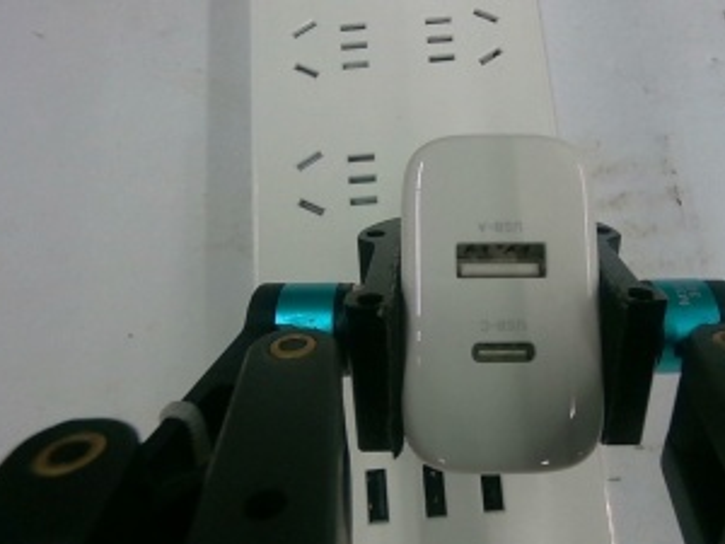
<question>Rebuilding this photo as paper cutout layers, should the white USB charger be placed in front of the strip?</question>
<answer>yes</answer>
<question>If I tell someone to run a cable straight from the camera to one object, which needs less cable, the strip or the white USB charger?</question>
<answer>the white USB charger</answer>
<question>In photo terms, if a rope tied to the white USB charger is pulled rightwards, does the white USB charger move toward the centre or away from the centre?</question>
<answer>away from the centre</answer>
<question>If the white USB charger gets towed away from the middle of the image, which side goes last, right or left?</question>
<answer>left</answer>
